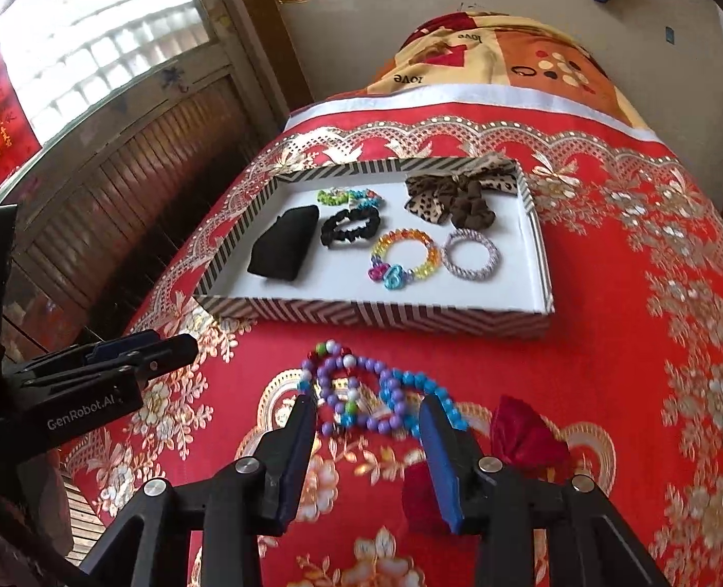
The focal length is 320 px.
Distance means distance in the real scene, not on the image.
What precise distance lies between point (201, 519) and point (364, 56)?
942 mm

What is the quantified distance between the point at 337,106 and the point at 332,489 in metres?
0.584

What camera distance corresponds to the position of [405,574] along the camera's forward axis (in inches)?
5.35

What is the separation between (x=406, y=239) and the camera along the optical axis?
318 mm

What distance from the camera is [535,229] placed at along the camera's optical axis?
250 millimetres

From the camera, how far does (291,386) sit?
245 mm

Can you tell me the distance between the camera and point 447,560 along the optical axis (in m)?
0.137

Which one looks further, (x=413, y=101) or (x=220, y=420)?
(x=413, y=101)

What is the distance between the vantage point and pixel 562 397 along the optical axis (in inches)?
7.23

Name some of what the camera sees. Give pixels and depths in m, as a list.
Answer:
- striped tray (375,315): 0.240 m
- red-clothed counter (617,371): 0.180 m

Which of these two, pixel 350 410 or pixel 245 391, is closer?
pixel 350 410

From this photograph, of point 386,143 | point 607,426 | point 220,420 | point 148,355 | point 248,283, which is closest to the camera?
point 148,355

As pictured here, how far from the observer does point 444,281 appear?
272 mm

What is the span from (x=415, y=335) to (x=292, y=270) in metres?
0.138

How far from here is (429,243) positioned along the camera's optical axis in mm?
296

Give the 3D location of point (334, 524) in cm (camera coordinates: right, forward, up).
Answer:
(-1.8, 16.8, -15.1)

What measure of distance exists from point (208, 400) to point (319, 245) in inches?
7.82

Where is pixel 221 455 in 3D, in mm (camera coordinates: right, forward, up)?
(-116, 218, -130)
